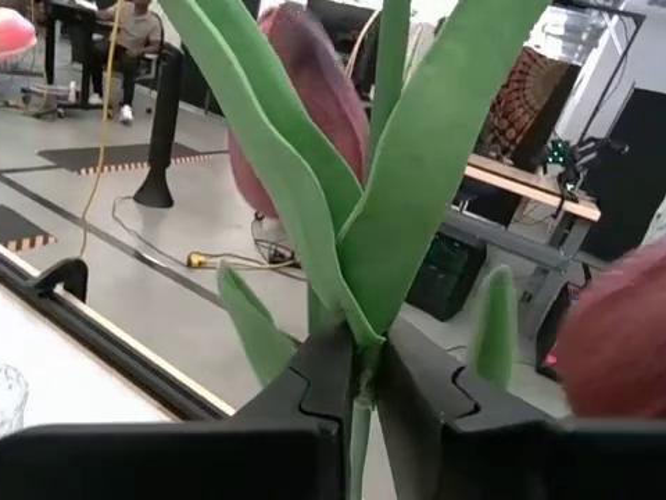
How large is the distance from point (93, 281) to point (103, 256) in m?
0.24

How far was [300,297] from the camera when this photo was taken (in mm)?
2440

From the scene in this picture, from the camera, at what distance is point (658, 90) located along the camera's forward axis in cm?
431.3

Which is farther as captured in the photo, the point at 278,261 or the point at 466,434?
the point at 278,261

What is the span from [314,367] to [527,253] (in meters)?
2.88

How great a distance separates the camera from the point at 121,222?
265.1 centimetres

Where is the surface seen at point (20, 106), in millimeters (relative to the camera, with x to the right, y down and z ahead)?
(-2922, -1342, 4064)

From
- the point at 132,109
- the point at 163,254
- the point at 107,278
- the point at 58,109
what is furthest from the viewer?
the point at 132,109

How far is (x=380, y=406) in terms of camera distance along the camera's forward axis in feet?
0.29

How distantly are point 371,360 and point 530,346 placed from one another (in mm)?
2826

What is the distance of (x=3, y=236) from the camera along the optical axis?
7.035ft

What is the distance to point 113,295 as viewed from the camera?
2009mm

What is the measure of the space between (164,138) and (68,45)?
2541 millimetres

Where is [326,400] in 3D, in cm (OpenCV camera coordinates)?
(-0.1, 2.1, 6.3)

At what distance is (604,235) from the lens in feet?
15.22

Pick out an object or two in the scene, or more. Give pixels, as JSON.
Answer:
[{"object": "dark maroon tulip", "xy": [311, 102]}]

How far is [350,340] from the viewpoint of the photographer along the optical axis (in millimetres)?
86

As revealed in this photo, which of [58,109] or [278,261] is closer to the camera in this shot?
[278,261]
